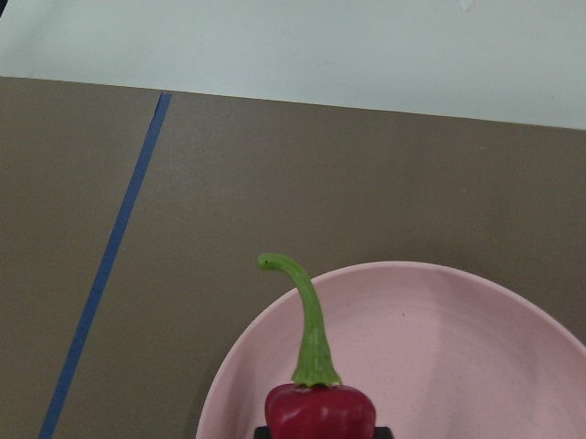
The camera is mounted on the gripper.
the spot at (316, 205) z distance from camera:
265 millimetres.
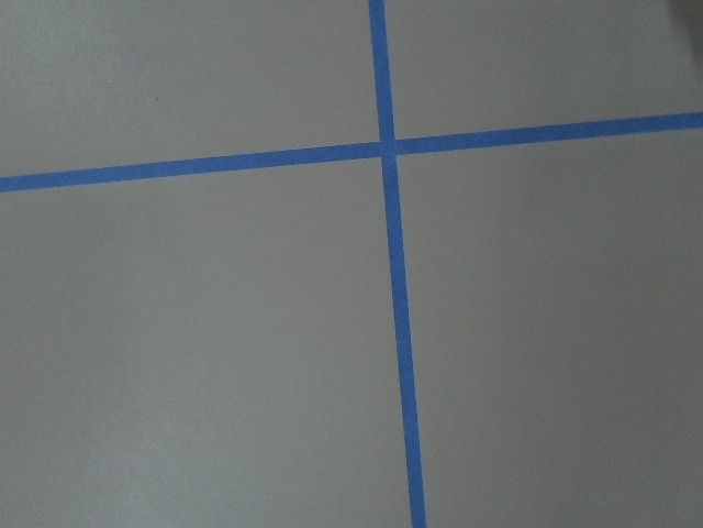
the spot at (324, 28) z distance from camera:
335 millimetres.
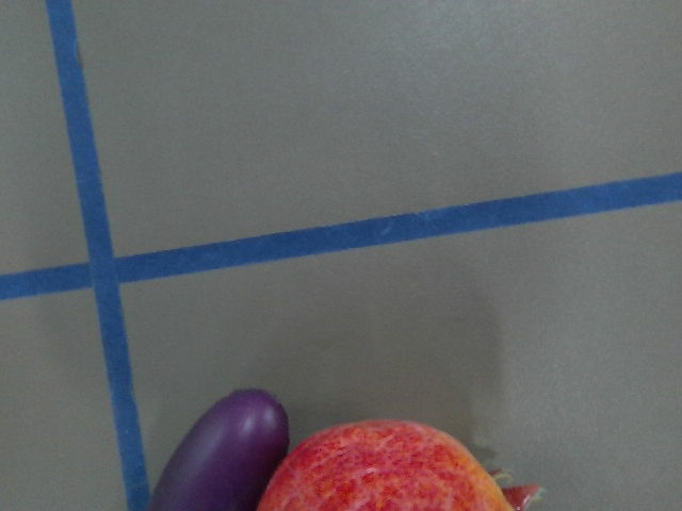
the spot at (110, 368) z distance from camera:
189 millimetres.
